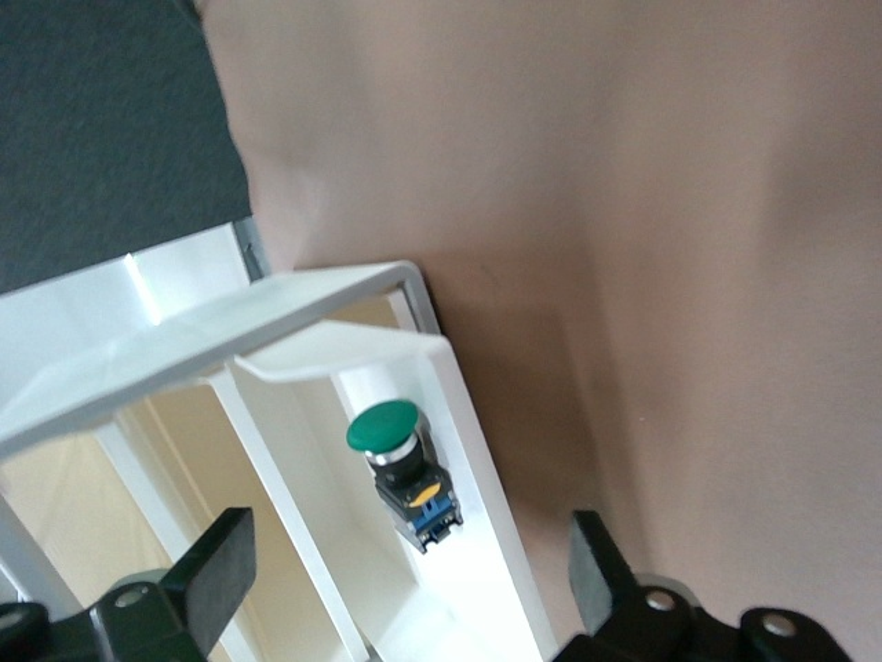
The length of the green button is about 0.039m.
